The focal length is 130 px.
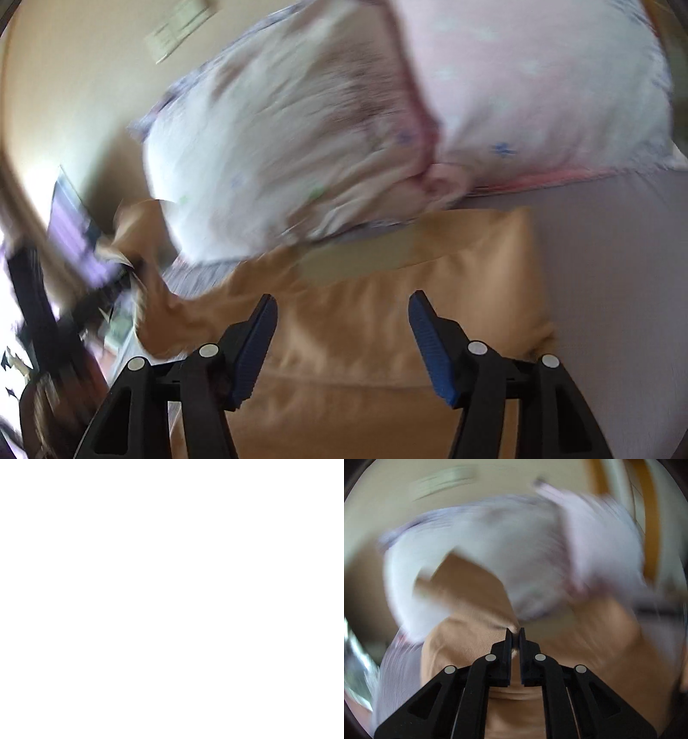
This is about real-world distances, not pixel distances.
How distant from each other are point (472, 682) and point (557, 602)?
0.298 meters

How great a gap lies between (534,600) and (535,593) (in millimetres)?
18

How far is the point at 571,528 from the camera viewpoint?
0.305 m

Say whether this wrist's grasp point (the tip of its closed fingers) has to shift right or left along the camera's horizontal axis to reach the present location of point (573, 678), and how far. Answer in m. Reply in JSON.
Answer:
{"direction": "right", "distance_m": 0.033}

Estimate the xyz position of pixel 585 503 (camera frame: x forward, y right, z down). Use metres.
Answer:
(0.278, 0.216, -0.296)

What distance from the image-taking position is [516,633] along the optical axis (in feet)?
0.370

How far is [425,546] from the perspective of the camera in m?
0.232

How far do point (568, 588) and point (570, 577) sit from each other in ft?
0.104

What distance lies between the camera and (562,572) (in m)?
0.309

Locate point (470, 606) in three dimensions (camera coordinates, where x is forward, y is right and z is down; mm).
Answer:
(118, -42, 5)

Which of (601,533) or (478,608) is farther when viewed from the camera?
(601,533)

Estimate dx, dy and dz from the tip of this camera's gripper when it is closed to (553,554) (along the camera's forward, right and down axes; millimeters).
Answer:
(159, 89, -144)

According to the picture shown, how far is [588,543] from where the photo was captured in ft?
1.007

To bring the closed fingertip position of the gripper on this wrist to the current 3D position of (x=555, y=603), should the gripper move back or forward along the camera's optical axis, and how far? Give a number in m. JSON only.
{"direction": "forward", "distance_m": 0.188}

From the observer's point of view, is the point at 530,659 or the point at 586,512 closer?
the point at 530,659

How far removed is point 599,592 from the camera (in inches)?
13.94

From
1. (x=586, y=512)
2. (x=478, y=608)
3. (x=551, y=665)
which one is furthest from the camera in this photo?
(x=586, y=512)

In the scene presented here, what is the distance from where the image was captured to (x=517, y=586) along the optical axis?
0.285 meters

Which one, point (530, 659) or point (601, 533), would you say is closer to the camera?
point (530, 659)

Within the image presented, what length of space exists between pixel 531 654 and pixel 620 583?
0.454m

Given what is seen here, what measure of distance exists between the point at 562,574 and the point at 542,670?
28.2cm

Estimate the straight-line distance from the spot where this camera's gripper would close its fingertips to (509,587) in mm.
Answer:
165

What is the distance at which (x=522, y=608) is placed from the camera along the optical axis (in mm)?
295

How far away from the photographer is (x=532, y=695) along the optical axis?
0.485ft

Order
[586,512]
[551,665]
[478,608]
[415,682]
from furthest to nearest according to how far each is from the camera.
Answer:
[586,512]
[415,682]
[478,608]
[551,665]

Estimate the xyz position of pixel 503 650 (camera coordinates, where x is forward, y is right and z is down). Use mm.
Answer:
(85, -8, 34)

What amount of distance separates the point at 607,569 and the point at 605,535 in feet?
0.335
